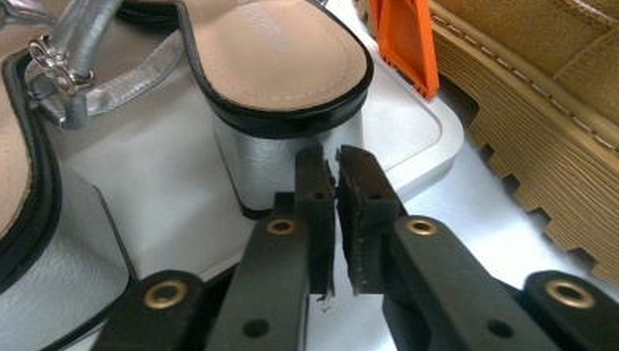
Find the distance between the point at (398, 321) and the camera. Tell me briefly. The point at (398, 321) sits 7.4cm from the camera.
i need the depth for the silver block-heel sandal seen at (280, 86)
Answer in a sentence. Seen from the camera, the silver block-heel sandal seen at (280, 86) lies at a depth of 9.3cm.
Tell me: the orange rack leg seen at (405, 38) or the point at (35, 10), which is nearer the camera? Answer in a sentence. Comparing the orange rack leg seen at (405, 38) and the point at (35, 10), the smaller distance from the camera belongs to the point at (35, 10).
